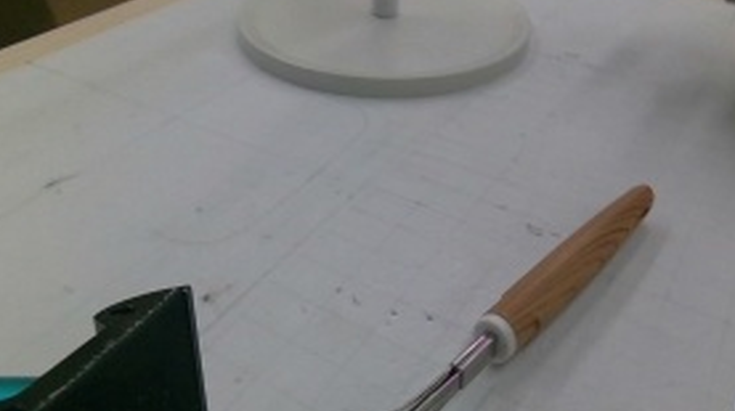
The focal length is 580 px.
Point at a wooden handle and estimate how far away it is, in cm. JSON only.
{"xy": [545, 290], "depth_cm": 21.3}
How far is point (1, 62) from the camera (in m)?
0.367
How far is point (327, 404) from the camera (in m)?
0.199
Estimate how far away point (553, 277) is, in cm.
21.8
